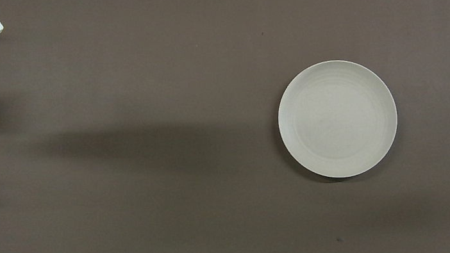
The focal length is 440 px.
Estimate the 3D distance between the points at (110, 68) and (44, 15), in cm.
17.3
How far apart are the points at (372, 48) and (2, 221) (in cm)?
79.4
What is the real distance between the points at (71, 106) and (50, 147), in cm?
8.9
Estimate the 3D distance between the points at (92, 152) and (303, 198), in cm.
41.7
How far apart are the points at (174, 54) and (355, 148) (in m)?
0.403
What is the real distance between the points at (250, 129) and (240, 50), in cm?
16.2
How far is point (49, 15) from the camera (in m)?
0.881
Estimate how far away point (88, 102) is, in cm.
86.4
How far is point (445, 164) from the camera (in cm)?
85.0
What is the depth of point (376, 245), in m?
0.838
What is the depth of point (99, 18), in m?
0.885
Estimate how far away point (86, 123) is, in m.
0.853
